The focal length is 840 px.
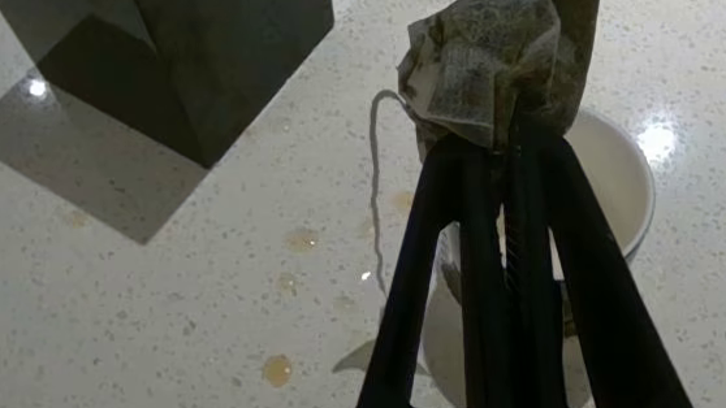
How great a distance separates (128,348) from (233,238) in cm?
7.9

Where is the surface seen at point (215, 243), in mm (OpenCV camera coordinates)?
(-80, 21, 467)

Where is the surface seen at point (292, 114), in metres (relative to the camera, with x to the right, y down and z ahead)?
(-0.042, -0.054, 0.503)

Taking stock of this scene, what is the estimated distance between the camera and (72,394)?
0.434m

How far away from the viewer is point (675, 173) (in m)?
0.457

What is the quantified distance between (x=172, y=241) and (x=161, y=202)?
2.7 cm

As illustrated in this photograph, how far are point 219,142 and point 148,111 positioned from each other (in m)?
0.042

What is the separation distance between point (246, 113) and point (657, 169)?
0.238 m

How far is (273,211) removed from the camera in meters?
0.473

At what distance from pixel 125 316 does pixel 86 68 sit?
13.8 centimetres

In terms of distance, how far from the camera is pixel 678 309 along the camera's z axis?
1.373ft

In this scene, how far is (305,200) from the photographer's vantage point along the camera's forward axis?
0.473m

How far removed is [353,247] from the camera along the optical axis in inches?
17.96

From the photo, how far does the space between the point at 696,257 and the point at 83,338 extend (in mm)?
324

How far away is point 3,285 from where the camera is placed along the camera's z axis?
46.7 cm

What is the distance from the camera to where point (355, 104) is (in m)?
0.501

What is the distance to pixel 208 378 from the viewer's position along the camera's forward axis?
16.89 inches

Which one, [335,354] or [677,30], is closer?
[335,354]

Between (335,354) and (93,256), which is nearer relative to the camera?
(335,354)

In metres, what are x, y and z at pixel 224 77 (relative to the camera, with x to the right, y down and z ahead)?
(-0.074, -0.069, 0.455)
